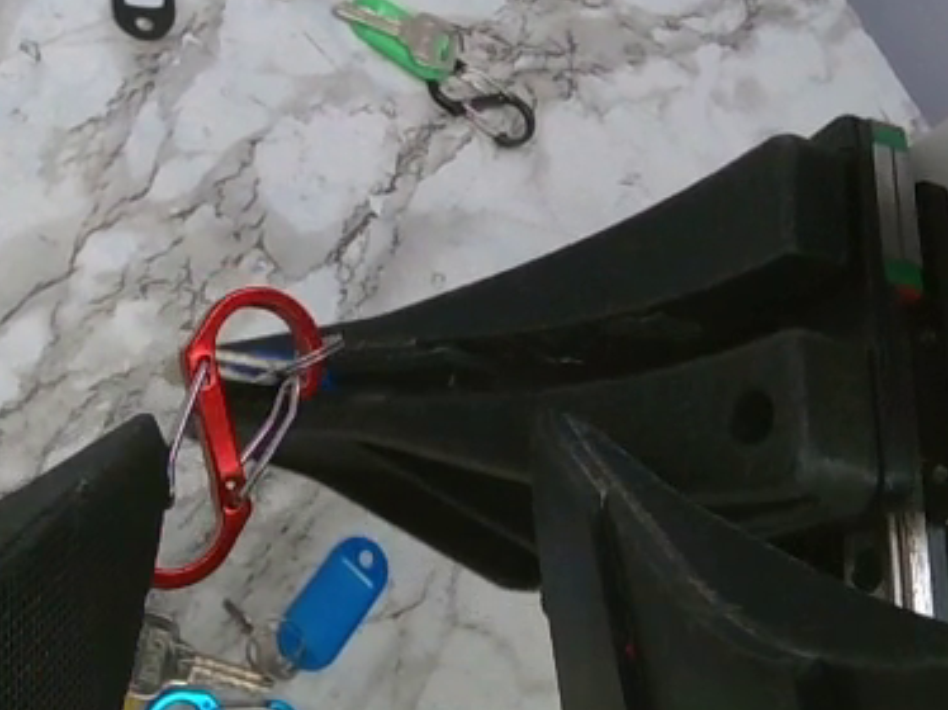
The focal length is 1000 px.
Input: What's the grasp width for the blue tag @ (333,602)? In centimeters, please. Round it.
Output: 2 cm
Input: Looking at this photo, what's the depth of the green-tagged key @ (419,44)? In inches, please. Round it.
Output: 16 in
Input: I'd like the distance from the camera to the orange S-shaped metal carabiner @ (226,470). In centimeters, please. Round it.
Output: 15 cm
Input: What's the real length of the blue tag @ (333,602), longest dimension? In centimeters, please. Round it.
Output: 5 cm
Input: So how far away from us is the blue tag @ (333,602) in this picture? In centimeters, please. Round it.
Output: 32 cm
